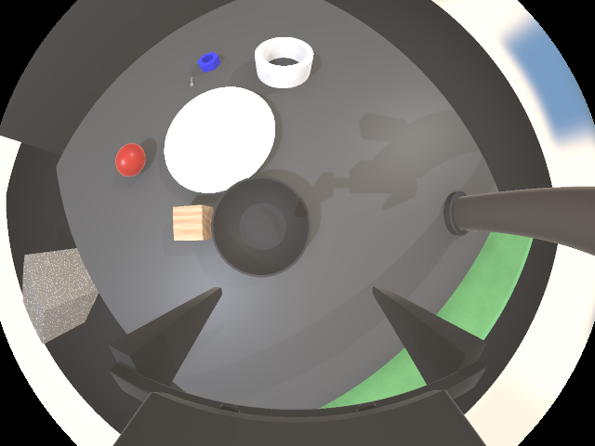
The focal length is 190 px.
<question>How far is it from the fingertips to the bowl at 260,227? Roughly is fine.</question>
<answer>166 millimetres</answer>
<question>how far do the fingers have to go forward to get to the nut
Roughly is fine.</question>
<answer>161 millimetres</answer>
<question>how much do we translate the arm in the plane normal to the approach direction to target the ball
Roughly is fine.</question>
<answer>Left: 264 millimetres, up: 139 millimetres</answer>
<question>how far are the fingertips from the cube? Roughly is fine.</question>
<answer>178 millimetres</answer>
<question>Estimate how far from the lens the ball is. Roughly is fine.</question>
<answer>218 millimetres</answer>
